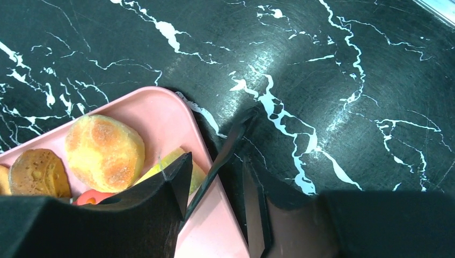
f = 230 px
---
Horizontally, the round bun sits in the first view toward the left.
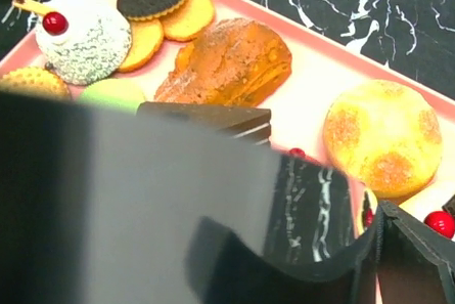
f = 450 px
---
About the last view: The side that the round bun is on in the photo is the right.
